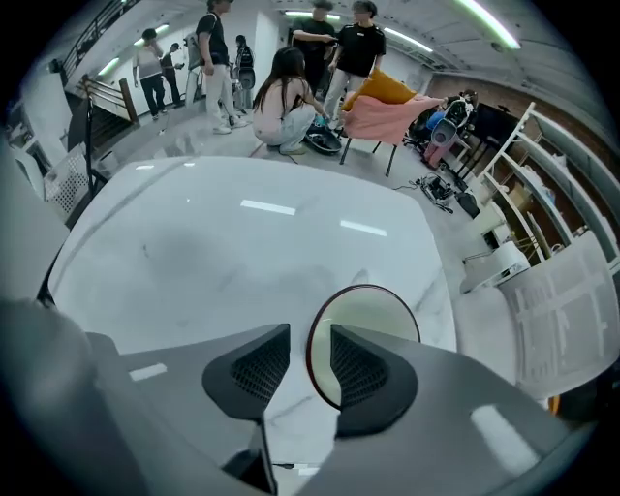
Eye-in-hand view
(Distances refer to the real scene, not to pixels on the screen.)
How far off is the spot at (282, 170) from the spot at (346, 277)? Round it.
=> Around 26 cm
Need depth of the spot at (333, 140) from the camera. Round it.
=> Around 126 cm
I need to know: is the spot at (226, 181) nearer the camera than the spot at (428, 201) is? Yes or no?
=> Yes
What's the camera's distance to the spot at (413, 191)? Round it.
=> Around 123 cm
